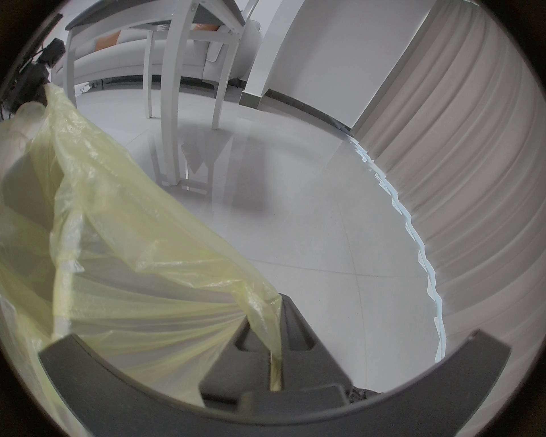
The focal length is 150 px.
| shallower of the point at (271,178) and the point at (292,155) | The point at (271,178) |
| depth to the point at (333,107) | 1375 mm |
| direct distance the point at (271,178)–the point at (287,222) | 172 mm |
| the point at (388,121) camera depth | 999 mm |
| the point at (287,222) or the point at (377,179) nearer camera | The point at (287,222) |
